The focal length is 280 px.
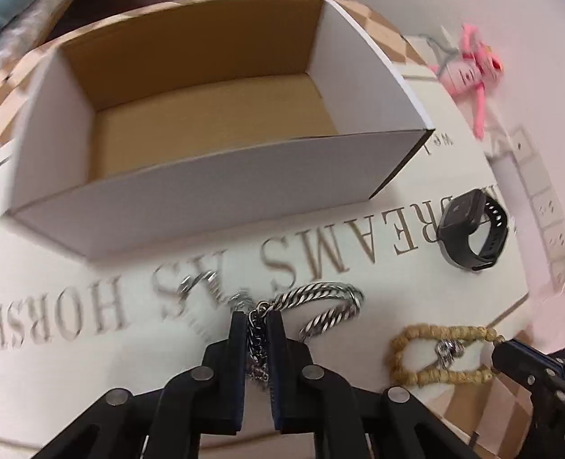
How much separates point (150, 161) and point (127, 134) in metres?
0.032

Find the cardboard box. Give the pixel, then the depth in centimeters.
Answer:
(207,193), 10.6 centimeters

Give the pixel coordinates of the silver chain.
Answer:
(318,301)

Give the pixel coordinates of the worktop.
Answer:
[40,382]

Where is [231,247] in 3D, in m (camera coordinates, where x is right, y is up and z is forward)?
(-0.027, -0.010, 0.145)

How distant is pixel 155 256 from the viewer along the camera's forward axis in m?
0.137

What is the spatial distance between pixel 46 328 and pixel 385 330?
0.657 ft

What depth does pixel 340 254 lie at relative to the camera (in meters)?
0.153

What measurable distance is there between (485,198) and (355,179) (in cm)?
9.8

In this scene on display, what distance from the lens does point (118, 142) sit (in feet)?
0.508

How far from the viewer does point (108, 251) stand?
0.425 ft

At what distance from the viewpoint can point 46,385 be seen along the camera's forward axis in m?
0.099

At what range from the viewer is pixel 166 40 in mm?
134

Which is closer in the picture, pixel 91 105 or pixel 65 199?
pixel 65 199

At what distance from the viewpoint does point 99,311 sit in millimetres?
122

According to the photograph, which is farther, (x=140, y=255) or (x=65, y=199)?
(x=140, y=255)

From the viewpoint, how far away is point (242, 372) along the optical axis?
7.6cm

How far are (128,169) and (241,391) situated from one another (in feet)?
0.471

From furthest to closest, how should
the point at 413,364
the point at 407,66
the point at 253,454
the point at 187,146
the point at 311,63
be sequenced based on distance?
1. the point at 407,66
2. the point at 311,63
3. the point at 187,146
4. the point at 413,364
5. the point at 253,454

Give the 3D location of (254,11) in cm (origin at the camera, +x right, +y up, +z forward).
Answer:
(-1.3, 13.8, 13.5)
